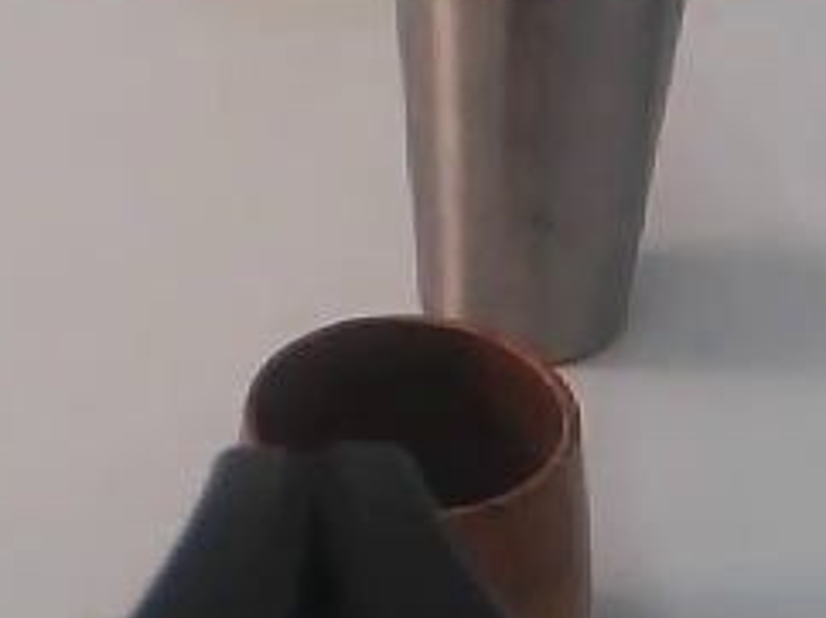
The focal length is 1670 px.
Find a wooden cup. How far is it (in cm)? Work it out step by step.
Pixel: (448, 390)
Edge pixels: (308, 335), (588, 547)
Apparent size = √((588 − 308)² + (547 − 335)²) = 351 px
Actual size ≈ 7.3 cm
Distance = focal length × actual size ÷ apparent size = 1670 × 7.3 ÷ 351 = 34.7 cm
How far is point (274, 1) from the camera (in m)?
0.717
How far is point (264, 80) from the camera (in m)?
0.646
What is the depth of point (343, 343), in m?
0.361
